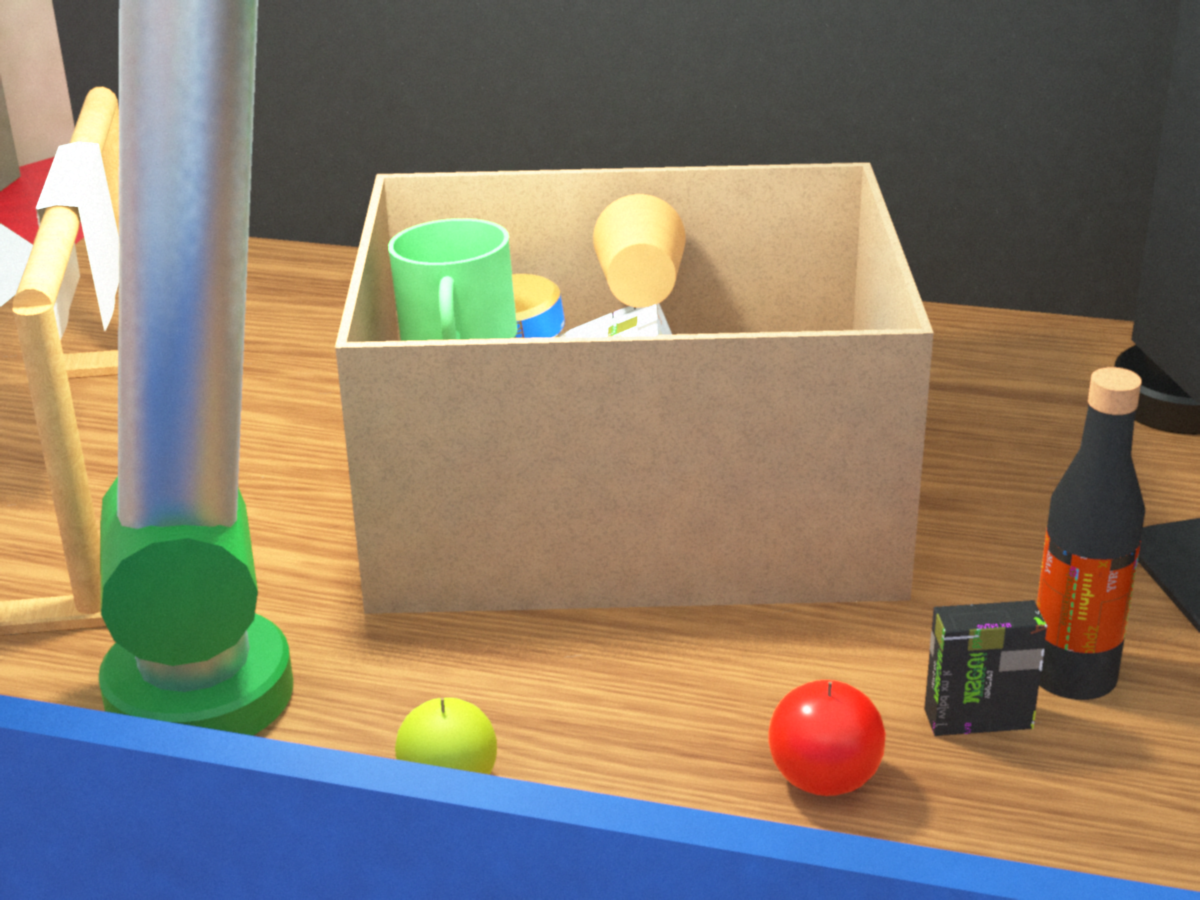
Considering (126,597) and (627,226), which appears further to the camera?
(627,226)

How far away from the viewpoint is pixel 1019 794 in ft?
3.73

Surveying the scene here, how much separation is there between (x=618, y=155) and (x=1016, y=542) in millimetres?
589

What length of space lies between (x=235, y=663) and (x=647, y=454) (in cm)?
31.3

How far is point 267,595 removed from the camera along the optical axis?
133.7 cm

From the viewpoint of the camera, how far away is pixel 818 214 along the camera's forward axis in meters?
1.48

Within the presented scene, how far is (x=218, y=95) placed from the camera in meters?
0.99

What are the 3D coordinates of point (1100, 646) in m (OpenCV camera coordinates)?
(0.332, 0.130, 1.191)

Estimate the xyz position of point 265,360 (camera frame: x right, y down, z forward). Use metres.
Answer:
(-0.308, -0.082, 1.656)

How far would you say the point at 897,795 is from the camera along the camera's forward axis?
113.7 centimetres

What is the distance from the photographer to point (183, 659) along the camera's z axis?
1.15 m

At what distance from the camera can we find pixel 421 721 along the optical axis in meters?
1.12

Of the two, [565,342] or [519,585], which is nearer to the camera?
[565,342]

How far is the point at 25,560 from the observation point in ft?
4.54

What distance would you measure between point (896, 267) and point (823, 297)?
0.21 meters

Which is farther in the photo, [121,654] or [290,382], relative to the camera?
[290,382]

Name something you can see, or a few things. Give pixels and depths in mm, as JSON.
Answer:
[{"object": "mug", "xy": [453, 287], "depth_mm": 1307}, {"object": "box", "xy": [984, 667], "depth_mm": 1158}]

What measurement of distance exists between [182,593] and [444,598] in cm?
23.5
